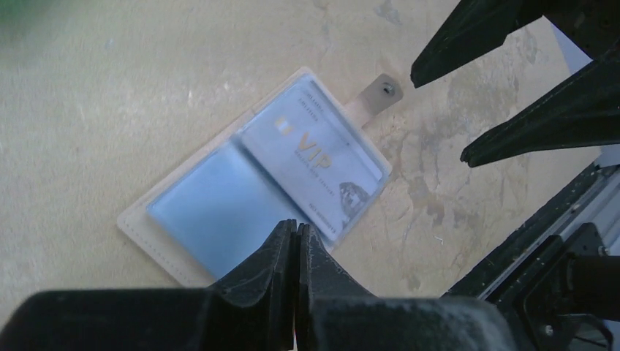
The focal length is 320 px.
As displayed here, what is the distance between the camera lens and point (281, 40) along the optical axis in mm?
227

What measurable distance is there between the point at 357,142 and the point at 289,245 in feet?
0.421

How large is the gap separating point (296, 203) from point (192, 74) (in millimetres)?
100

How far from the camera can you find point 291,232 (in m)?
0.123

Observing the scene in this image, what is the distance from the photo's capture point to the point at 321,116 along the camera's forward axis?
0.686 feet

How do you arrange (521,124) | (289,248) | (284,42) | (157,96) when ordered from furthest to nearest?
(284,42), (157,96), (521,124), (289,248)

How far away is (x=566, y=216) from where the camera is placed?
0.384 meters

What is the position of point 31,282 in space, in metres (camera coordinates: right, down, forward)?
(-0.124, 0.046, 0.137)

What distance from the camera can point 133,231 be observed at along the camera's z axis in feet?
0.506

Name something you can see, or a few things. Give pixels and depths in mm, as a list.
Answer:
- pale credit card [314, 156]: 202 mm

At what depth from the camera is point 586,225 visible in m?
0.384

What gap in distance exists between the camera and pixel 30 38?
0.154 m

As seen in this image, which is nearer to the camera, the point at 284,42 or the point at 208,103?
the point at 208,103

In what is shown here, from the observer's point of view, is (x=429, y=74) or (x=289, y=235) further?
(x=429, y=74)

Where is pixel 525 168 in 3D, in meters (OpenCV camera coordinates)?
(0.243, -0.010, 0.359)

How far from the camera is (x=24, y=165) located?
0.471 ft

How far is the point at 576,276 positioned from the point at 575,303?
0.092 ft

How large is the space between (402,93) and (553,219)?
25.6 centimetres
